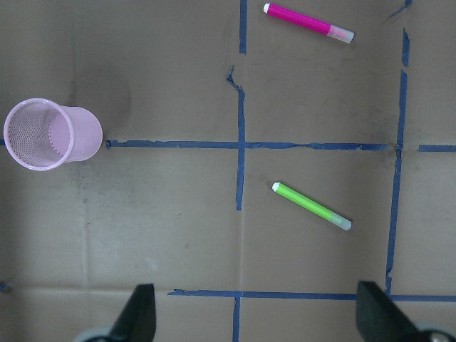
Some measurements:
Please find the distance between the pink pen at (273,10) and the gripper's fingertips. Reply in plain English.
The pink pen at (273,10) is located 42.1 cm from the end effector's fingertips.
